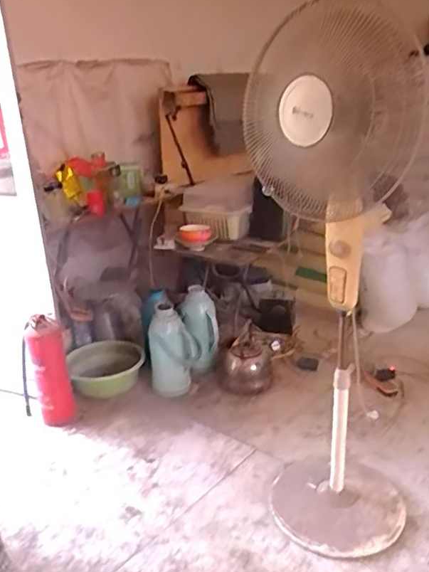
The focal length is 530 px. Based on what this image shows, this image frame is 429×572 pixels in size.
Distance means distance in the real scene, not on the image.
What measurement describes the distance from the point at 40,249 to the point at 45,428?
712 mm

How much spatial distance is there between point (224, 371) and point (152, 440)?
19.63 inches

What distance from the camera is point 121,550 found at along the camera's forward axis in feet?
4.95

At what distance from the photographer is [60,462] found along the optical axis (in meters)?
1.89

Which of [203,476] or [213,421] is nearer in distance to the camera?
[203,476]

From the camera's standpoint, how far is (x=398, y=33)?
115.9 centimetres

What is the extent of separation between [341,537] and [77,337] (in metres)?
1.59

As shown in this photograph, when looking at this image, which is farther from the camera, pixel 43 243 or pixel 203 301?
pixel 203 301

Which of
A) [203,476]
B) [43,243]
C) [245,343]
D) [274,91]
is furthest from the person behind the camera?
[245,343]

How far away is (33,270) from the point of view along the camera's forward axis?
2080 millimetres

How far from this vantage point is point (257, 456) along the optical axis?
6.166 ft

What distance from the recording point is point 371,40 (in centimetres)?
126.2

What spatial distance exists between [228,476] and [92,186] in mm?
1615

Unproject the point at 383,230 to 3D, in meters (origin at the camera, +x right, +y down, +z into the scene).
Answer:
(0.863, -0.285, 2.683)

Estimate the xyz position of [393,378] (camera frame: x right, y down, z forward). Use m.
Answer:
(0.765, 0.396, 2.224)

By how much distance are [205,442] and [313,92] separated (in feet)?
4.43

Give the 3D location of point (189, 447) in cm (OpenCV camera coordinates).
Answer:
(-9.3, 60.7, 197.1)

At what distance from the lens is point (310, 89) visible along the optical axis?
3.651 ft

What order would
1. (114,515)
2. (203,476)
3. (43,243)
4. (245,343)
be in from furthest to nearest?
(245,343)
(43,243)
(203,476)
(114,515)

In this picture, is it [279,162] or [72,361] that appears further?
[72,361]

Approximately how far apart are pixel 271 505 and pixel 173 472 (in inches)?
15.10

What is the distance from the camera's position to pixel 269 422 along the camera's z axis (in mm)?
2058

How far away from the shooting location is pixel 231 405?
7.244ft
